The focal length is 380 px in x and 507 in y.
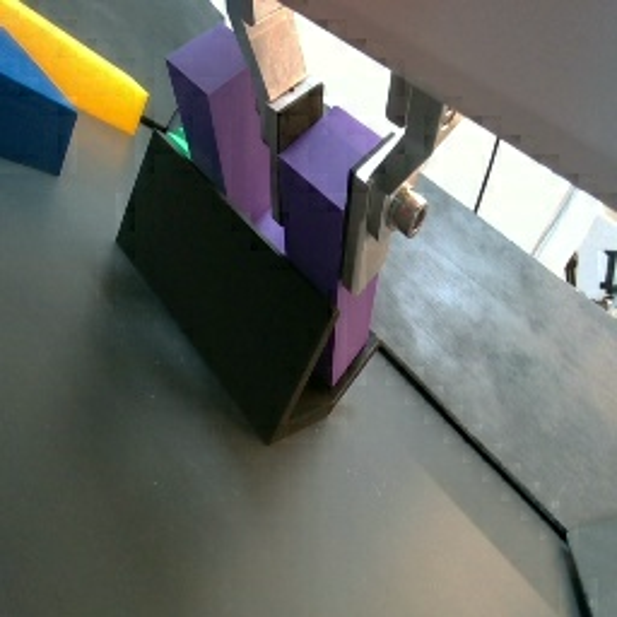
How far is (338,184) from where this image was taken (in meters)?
0.123

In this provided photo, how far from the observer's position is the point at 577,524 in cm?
29.5

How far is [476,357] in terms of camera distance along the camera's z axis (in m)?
0.361

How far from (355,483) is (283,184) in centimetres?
10.3

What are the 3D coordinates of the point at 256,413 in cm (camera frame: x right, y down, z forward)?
(-1.8, 3.1, 15.4)

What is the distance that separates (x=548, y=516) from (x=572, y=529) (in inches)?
0.65

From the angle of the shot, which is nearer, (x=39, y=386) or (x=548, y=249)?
(x=39, y=386)

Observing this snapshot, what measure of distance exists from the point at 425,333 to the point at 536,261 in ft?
0.525

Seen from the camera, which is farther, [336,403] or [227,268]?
[336,403]

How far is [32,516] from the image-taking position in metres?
0.079

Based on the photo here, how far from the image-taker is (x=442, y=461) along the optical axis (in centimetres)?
25.7

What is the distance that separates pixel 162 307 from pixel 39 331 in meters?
0.062

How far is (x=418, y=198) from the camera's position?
111 mm

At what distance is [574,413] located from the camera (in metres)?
0.338

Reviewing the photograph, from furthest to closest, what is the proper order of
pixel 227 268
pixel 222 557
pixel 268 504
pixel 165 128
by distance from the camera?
pixel 165 128 > pixel 227 268 > pixel 268 504 > pixel 222 557

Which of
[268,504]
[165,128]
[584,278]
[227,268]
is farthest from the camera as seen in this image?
[584,278]

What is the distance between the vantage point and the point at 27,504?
0.264ft

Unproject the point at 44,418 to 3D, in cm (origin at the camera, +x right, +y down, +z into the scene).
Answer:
(-6.7, 2.1, 9.8)

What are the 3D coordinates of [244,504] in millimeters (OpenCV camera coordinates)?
(-18, 46, 119)

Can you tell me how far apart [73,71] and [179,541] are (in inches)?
13.79

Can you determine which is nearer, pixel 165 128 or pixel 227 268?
pixel 227 268

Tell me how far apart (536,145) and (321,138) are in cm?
8.2

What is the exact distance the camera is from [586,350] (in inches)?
14.50
